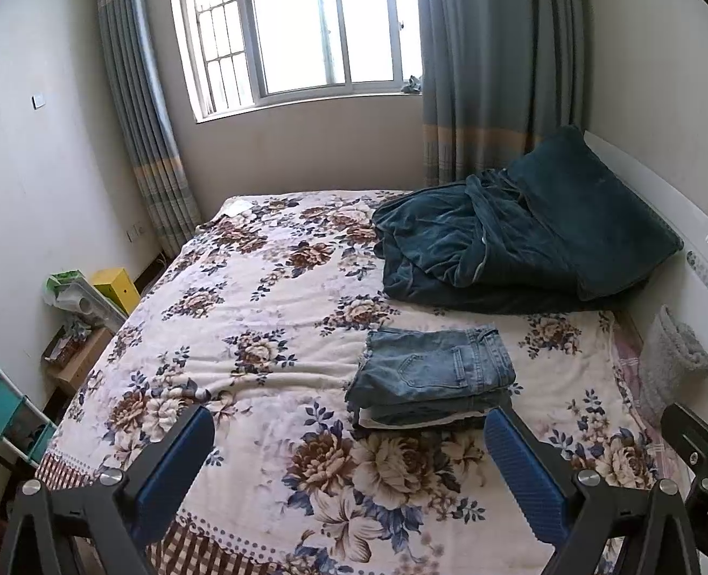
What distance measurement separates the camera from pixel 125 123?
183.9 cm

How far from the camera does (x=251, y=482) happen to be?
671mm

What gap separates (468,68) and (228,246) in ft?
5.42

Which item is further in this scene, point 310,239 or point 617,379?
point 310,239

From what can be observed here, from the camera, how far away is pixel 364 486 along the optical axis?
26.06 inches

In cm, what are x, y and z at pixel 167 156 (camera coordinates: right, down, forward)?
(-141.1, -102.7, 206.8)

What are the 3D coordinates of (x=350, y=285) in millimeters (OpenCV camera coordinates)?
(-14, -7, 1228)

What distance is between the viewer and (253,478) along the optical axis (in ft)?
2.23

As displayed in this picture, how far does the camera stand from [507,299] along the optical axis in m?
1.05

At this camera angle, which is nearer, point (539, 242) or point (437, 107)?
point (539, 242)

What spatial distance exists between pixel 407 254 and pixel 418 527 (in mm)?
944

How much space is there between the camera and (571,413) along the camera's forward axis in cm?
74.1

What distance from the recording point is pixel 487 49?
1354 mm

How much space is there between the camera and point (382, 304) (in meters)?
1.14

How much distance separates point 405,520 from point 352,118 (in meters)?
2.06

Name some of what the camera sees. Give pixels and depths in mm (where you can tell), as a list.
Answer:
- small cart (1,402)
- floral bedspread (259,332): 1077 mm
- curtained window (313,25)

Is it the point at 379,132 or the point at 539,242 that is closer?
the point at 539,242

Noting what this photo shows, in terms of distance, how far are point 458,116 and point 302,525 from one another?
1980 millimetres
